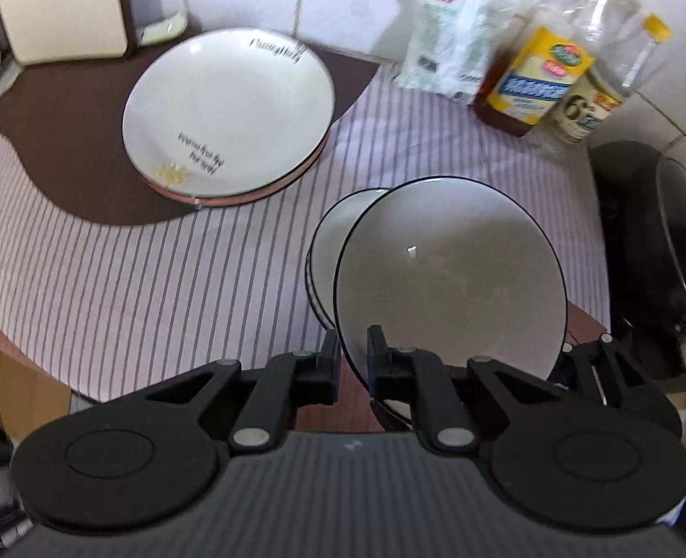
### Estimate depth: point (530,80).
around 0.279 metres

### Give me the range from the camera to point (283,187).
around 0.269 metres

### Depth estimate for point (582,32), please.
around 0.211 metres

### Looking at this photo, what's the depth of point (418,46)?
around 0.303 metres

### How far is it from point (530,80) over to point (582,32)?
around 0.084 metres

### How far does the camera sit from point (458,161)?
around 0.341 metres

